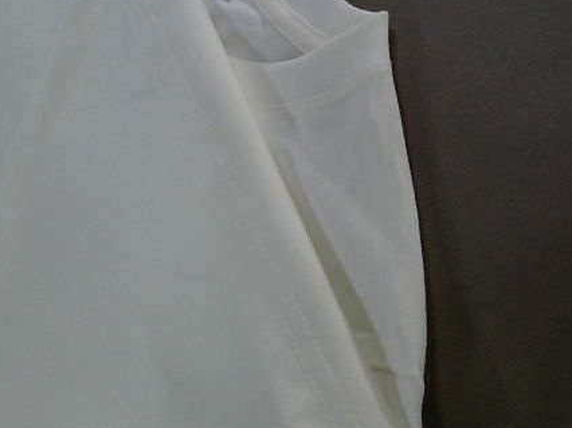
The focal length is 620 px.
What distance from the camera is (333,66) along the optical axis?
249 millimetres

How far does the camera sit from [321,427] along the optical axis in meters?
0.209

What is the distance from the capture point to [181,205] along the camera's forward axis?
0.269 metres

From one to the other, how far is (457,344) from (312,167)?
8.6 cm

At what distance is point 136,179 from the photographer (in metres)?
0.288

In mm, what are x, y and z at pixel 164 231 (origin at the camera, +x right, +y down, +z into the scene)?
(-52, 7, 270)

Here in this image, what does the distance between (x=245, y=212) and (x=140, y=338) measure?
67 millimetres

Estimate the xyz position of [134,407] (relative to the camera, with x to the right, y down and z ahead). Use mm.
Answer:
(-59, 75, 251)

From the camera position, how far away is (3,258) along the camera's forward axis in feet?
1.048

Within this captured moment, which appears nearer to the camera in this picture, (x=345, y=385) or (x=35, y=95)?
(x=345, y=385)

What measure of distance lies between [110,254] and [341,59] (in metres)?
0.133

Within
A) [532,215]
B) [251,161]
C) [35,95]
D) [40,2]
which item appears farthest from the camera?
[40,2]

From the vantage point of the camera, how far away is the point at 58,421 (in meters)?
0.269

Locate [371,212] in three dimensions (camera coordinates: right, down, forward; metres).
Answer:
(0.031, -0.001, 0.223)

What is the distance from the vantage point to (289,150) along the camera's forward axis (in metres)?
0.249

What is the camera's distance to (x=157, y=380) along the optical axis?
0.819 feet

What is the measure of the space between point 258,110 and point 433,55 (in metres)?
0.077

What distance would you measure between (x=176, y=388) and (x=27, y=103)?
0.194 metres

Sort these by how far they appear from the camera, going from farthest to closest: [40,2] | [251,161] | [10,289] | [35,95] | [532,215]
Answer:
1. [40,2]
2. [35,95]
3. [10,289]
4. [251,161]
5. [532,215]

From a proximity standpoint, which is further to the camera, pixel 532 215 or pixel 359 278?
pixel 359 278

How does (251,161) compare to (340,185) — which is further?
(251,161)

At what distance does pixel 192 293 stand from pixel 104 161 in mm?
91

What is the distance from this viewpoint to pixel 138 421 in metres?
0.248
